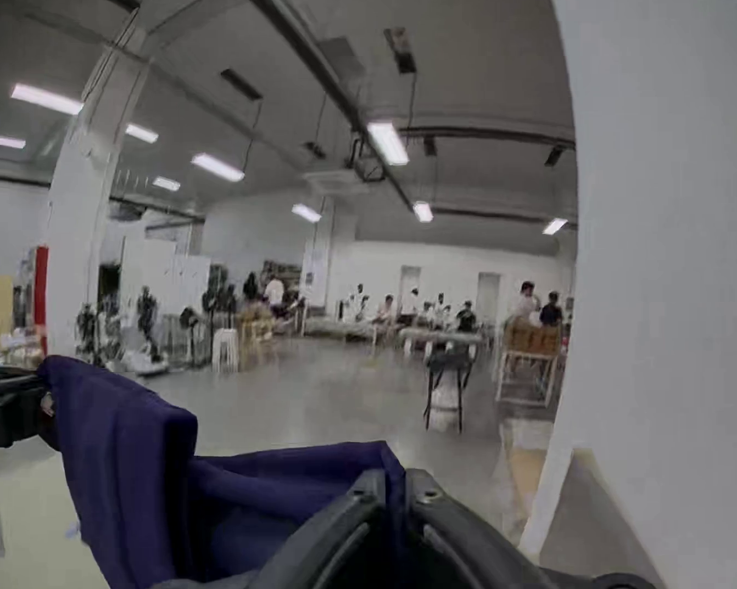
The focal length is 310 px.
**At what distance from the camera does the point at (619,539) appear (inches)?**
11.9 inches, roughly.

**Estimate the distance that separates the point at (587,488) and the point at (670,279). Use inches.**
19.4 inches

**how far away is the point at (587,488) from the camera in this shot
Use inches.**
It's roughly 19.3 inches from the lens.

